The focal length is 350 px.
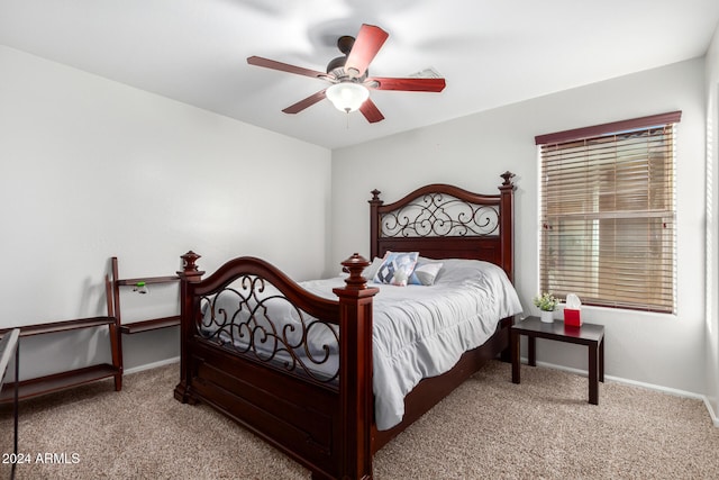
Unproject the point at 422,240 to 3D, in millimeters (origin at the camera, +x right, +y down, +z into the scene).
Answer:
(709, 0, 3959)

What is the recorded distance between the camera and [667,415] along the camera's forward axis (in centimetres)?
232

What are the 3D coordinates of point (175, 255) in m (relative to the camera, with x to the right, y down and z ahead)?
(-1.76, 0.15, 3.39)

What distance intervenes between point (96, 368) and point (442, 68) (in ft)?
11.6

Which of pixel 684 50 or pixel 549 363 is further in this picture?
pixel 549 363

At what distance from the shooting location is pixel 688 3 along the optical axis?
200cm

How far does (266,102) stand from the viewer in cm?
341

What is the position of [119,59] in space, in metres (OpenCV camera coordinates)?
(-1.78, -1.34, 2.63)

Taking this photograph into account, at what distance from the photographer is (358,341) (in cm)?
156

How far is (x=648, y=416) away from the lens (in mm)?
2307

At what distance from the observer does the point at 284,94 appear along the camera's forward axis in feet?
10.6

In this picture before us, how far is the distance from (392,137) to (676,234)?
2885mm

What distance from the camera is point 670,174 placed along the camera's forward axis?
2693 millimetres

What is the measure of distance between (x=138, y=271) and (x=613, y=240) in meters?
4.08

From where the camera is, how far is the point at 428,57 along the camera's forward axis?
101 inches

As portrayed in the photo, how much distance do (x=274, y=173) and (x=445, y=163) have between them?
2008mm

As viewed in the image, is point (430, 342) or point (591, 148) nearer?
point (430, 342)

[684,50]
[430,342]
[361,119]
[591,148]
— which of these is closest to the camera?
[430,342]

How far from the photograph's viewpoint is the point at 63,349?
107 inches

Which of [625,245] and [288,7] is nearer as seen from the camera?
[288,7]

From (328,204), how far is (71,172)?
2.87 metres

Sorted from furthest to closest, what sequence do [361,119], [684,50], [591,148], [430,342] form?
[361,119] → [591,148] → [684,50] → [430,342]

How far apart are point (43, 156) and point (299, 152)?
2551 mm
